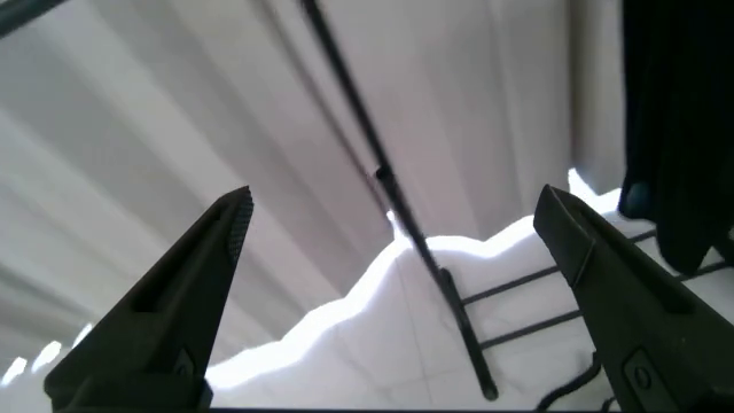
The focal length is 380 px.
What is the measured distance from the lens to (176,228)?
93.6 centimetres

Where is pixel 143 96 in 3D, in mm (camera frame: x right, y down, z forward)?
(-423, -217, 706)

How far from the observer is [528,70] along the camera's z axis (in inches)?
33.29

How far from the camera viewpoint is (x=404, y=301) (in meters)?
1.190

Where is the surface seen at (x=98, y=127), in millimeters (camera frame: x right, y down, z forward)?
(-521, -161, 719)

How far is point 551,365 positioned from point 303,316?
2.519ft

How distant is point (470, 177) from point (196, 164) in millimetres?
695

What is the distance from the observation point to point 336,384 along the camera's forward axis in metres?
1.113

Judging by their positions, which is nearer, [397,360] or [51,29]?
[51,29]

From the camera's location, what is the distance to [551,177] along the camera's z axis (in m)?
1.115

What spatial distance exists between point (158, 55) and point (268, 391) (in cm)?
99.5

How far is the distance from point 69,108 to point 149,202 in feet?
0.846

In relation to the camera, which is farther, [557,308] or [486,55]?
[557,308]

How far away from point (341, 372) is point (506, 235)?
0.665m

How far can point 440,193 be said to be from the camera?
3.518 feet

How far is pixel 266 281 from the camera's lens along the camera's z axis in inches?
46.58

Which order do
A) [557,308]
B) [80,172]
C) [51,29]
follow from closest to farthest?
[51,29] → [80,172] → [557,308]

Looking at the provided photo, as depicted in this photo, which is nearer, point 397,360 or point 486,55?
point 486,55

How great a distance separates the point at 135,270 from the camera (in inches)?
39.57

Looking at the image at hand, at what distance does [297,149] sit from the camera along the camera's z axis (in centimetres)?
89.8

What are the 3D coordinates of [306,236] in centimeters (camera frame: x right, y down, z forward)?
(-17.1, 7.9, 109.3)

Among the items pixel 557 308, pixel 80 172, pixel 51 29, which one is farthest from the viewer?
pixel 557 308

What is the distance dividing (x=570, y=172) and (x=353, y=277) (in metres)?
0.767
